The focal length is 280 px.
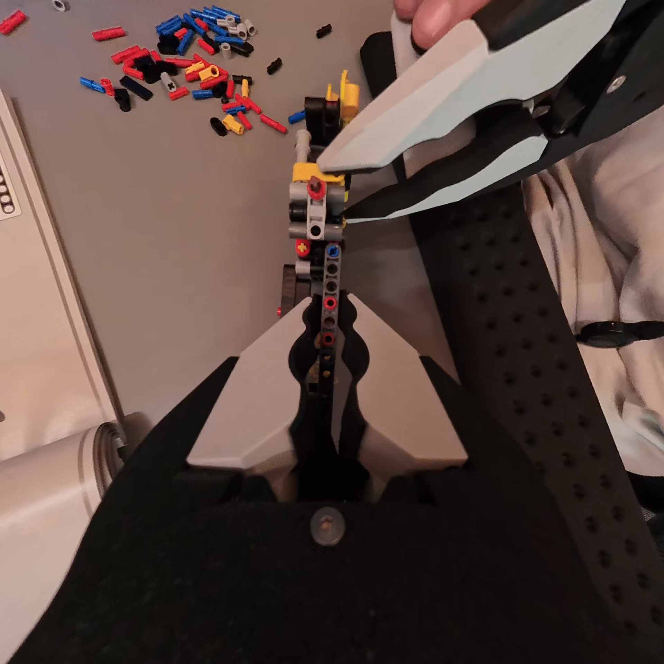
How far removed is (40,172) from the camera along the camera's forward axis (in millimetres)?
201

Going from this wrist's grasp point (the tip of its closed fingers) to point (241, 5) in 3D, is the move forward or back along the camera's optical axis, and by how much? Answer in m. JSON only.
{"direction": "forward", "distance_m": 0.105}

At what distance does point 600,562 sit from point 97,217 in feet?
1.385

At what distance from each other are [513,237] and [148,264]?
28.5 centimetres

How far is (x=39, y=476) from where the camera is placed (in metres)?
0.141

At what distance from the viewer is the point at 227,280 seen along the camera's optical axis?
0.207 meters

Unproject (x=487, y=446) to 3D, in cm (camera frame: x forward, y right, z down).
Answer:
(6.8, 3.8, 2.8)

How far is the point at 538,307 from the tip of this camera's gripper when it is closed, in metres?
0.176

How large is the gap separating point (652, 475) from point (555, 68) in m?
0.368

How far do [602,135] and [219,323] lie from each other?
238 mm

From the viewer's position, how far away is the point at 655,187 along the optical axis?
18.1cm

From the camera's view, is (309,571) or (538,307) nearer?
(309,571)

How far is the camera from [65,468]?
5.61 inches

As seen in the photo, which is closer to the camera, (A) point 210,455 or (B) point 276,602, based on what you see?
(B) point 276,602

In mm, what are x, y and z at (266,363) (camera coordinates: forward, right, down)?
(93, -22, 10)

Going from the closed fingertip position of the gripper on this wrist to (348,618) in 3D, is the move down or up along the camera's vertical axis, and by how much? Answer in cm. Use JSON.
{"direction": "down", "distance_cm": 5.5}

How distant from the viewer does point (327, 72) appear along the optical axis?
0.258m

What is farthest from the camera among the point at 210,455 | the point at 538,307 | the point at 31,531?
the point at 538,307

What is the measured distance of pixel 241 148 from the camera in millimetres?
230

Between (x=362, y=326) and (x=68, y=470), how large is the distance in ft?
0.547

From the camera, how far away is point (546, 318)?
218 mm

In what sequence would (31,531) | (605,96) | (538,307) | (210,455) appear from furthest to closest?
(538,307) → (31,531) → (605,96) → (210,455)

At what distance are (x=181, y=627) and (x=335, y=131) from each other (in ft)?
0.532

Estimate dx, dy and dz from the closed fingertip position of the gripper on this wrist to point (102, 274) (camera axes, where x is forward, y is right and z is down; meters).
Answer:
(0.042, -0.160, -0.026)

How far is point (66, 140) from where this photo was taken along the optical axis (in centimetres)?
20.9

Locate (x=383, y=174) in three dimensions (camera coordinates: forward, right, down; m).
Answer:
(0.245, 0.045, -0.139)
